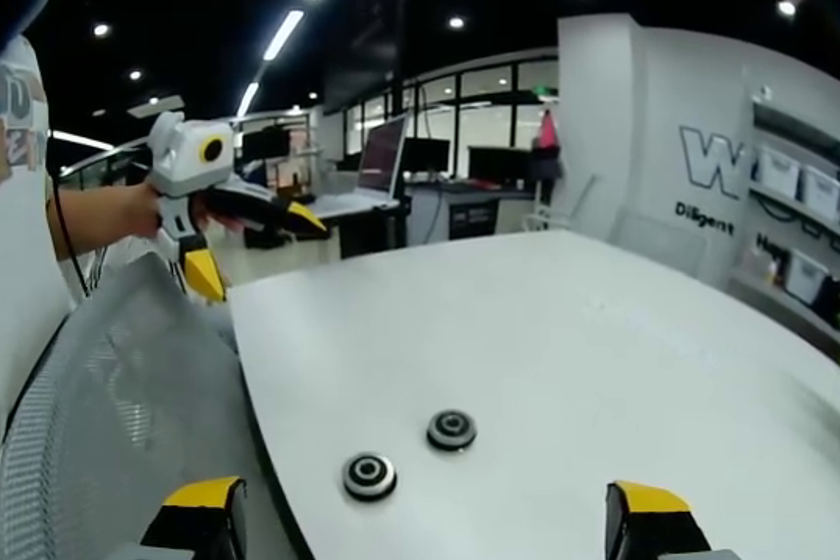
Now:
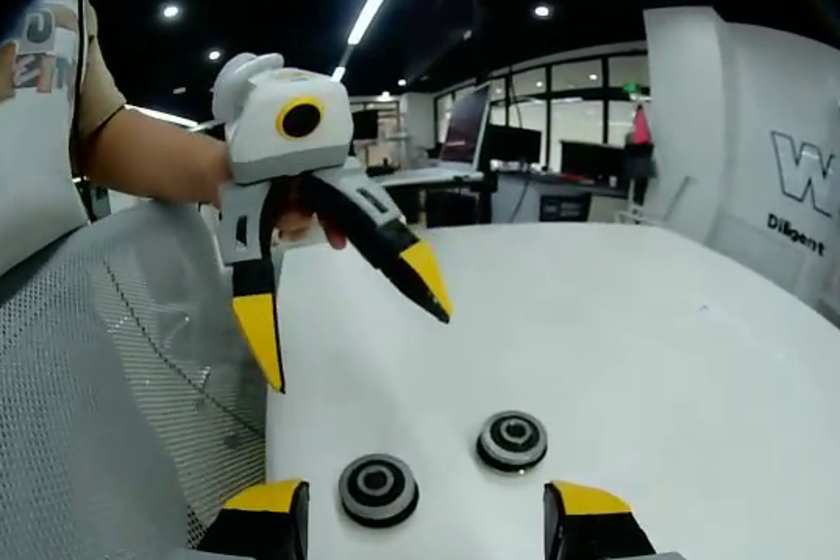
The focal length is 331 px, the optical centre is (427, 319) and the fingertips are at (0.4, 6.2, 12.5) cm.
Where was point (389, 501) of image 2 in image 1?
[379, 482]
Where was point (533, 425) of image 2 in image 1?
[464, 418]
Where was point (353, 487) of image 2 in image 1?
[353, 474]
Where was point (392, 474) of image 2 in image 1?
[378, 464]
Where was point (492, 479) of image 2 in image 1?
[442, 458]
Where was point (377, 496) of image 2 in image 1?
[370, 479]
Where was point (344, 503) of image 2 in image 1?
[346, 486]
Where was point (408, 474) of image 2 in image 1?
[387, 462]
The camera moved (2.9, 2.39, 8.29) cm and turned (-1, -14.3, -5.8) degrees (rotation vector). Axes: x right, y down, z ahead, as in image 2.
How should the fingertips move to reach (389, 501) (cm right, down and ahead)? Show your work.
In image 1: (379, 482)
Lens distortion: large, but it has little effect on this depth
Without the rotation = (379, 482) rotated by (1, 14.3, 5.8) degrees = (446, 472)
Shift in x = 446 − 389 = 57 px
Pixels from centre = 446 − 427 = 19 px
Depth = (focal length × move right − pixels from centre × move ahead) ÷ shift = (331 × 2.9 − 19 × 8.29) ÷ 57 = (959.9 − 157.51) ÷ 57 = 802.39 ÷ 57 = 14.1 cm
Right of the camera ≈ -1.8 cm
Down from the camera ≈ 8.7 cm
From the fingertips = (right, down, depth) − fingertips = (-1.8, 8.7, 14.1) − (0.4, 6.2, 12.5) = (-2.2, 2.5, 1.6) cm
Between the fingers? no
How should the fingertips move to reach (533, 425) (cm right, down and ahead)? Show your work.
In image 1: (464, 418)
Lens distortion: small
Without the rotation = (464, 418) rotated by (1, 14.3, 5.8) degrees = (541, 425)
Shift in x = 541 − 533 = 8 px, too small to triangulate
Depth by eye ≈ 19.6 cm
Right of the camera ≈ 6.7 cm
Down from the camera ≈ 6.7 cm
From the fingertips = (right, down, depth) − fingertips = (6.7, 6.7, 19.6) − (0.4, 6.2, 12.5) = (6.3, 0.5, 7.1) cm
Between the fingers? no
